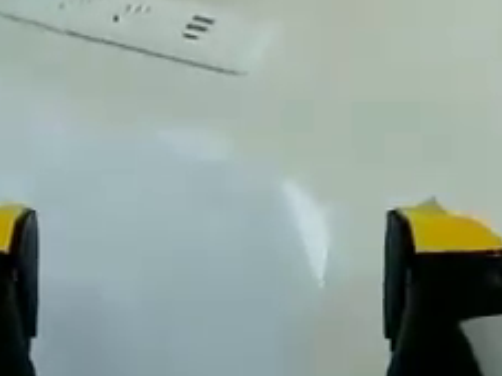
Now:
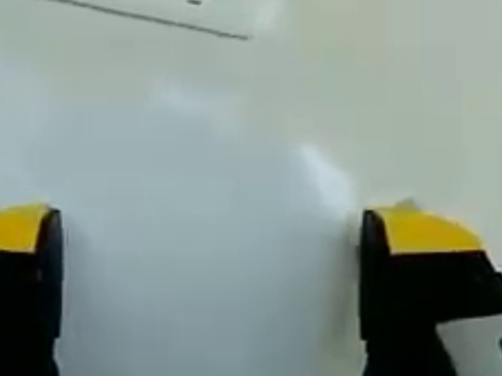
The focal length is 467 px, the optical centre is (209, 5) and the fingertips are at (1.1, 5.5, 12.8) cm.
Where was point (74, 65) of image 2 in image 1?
[77, 99]
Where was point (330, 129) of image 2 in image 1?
[315, 165]
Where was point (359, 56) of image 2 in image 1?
[346, 91]
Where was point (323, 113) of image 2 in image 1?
[314, 146]
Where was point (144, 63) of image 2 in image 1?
[140, 98]
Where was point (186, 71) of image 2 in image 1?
[183, 107]
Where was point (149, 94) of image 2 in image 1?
[148, 129]
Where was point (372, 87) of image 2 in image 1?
[356, 123]
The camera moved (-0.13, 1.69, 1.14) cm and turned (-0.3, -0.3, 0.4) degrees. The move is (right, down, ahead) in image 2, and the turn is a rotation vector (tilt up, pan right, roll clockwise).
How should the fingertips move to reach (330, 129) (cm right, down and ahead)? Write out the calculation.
Match in image 1: (315, 165)
Lens distortion: too large to triangulate
Depth by eye ≈ 15.8 cm
Right of the camera ≈ 4.3 cm
Down from the camera ≈ 4.4 cm
Offset = (right, down, depth) − fingertips = (4.3, 4.4, 15.8) − (1.1, 5.5, 12.8) = (3.2, -1.1, 3.0) cm
Between the fingers? no
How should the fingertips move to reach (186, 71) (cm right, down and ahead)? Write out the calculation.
Match in image 1: (183, 107)
Lens distortion: small
Without the rotation = (183, 107) rotated by (0.3, 0.3, -0.4) degrees = (186, 105)
Shift in y = 105 − 71 = 34 px
Pixels from centre = 105 − 5 = 100 px
Depth = (focal length × move down − pixels from centre × move ahead) / shift = (467 × 1.69 − 100 × 1.14) / 34 = (789.23 − 114) / 34 = 675.23 / 34 = 19.9 cm
Right of the camera = (x − centre x) × depth / focal length = (186 − 209) × 19.9 / 467 = -1.0 cm
Down from the camera = (y − centre y) × depth / focal length = (71 − 5) × 19.9 / 467 = 2.8 cm
Offset = (right, down, depth) − fingertips = (-1.0, 2.8, 19.9) − (1.1, 5.5, 12.8) = (-2.1, -2.7, 7.1) cm
Between the fingers? no
